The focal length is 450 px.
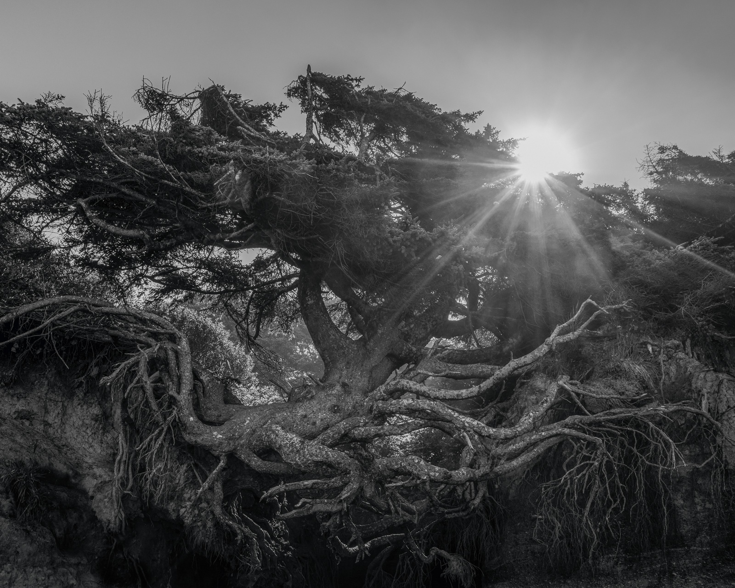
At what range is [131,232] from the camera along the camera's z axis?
762cm

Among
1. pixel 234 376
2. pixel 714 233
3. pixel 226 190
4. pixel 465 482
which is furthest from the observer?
pixel 234 376

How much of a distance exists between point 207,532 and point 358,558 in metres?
2.89

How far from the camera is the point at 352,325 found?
480 inches

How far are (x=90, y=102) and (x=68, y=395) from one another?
5052 mm

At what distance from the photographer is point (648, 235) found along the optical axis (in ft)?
31.9

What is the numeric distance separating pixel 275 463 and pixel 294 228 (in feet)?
13.0

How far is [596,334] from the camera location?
8289 mm

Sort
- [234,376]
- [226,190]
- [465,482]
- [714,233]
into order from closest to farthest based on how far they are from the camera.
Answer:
[465,482], [226,190], [714,233], [234,376]

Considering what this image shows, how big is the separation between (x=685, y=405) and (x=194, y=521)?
812 cm

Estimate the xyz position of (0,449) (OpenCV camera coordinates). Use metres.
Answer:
(-5.47, 2.33, 6.74)

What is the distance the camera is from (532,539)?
8.09 metres

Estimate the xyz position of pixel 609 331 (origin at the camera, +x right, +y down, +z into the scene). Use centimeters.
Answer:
(454, 71, 849)

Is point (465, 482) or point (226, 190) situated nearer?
point (465, 482)

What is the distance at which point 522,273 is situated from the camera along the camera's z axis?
8664 mm

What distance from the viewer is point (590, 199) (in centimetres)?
945

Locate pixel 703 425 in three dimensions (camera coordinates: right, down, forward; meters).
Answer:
(5.39, 2.10, 7.25)

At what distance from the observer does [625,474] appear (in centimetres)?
744

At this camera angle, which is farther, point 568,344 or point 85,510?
point 568,344

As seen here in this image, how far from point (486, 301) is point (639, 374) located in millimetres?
3303

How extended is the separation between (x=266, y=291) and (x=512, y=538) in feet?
24.0

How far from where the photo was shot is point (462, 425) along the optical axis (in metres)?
6.46

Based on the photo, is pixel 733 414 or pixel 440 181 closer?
pixel 733 414
